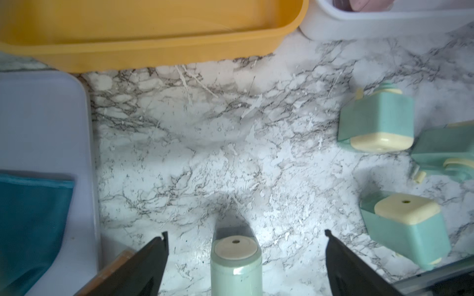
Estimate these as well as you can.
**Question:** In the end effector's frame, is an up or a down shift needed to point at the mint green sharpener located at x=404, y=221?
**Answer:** Down.

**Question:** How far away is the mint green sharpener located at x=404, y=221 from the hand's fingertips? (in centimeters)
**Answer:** 22.6 centimeters.

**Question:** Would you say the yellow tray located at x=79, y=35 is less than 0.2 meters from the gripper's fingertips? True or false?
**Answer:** False.

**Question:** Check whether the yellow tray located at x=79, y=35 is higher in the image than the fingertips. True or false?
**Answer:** True.

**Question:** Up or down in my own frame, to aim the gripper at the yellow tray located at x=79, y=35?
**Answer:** Up.

